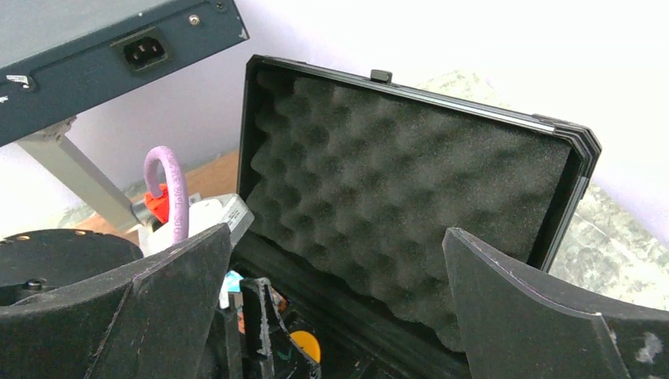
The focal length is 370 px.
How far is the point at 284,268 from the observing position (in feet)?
1.300

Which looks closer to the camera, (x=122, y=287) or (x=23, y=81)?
(x=122, y=287)

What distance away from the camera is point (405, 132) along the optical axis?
304 millimetres

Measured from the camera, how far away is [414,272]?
32.6 centimetres

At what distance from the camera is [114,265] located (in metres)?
0.159

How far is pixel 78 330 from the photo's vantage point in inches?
2.73

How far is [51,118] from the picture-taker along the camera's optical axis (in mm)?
255

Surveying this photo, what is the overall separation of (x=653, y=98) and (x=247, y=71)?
1.333 ft

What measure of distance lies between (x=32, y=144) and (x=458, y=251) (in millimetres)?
409

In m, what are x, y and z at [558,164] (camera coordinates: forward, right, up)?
(0.235, 0.148, 0.016)

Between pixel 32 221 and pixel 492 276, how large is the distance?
786 mm

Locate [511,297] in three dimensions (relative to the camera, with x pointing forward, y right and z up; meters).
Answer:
(0.086, 0.042, -0.026)

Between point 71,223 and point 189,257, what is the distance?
2.098ft

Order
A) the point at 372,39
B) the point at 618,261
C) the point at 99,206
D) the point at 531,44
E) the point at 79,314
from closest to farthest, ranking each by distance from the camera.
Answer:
1. the point at 79,314
2. the point at 618,261
3. the point at 99,206
4. the point at 531,44
5. the point at 372,39

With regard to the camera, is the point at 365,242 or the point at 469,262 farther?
the point at 365,242

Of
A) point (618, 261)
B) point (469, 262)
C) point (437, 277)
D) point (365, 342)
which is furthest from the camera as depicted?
point (618, 261)

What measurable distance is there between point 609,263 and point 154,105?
64.0cm

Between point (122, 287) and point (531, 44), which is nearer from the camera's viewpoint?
point (122, 287)

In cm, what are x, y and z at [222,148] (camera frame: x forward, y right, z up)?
(65.6, -19.6, 7.2)

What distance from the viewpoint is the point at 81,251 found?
16.0 cm

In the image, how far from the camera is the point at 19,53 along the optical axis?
0.236m

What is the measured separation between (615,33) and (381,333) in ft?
1.259

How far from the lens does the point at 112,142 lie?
0.598m
